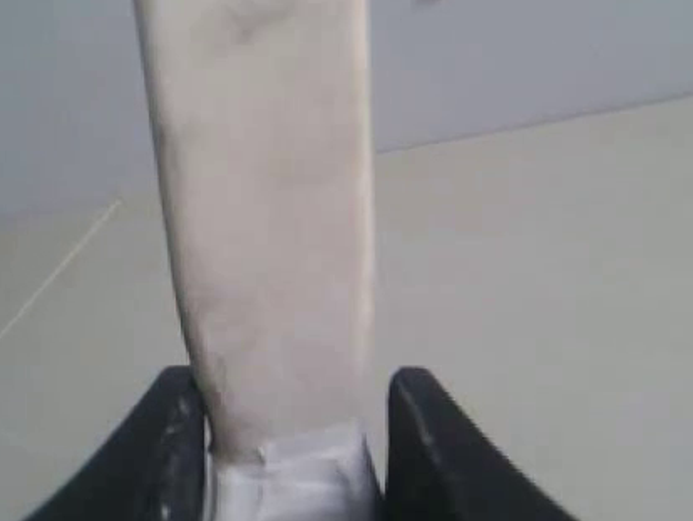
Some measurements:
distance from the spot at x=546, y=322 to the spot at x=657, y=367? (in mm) 69mm
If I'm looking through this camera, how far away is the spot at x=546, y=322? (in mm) 464mm
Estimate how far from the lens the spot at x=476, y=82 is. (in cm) 60.5cm
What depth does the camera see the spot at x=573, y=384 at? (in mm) 425mm
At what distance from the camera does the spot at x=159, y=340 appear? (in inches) 26.2in
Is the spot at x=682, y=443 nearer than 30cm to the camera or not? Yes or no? no
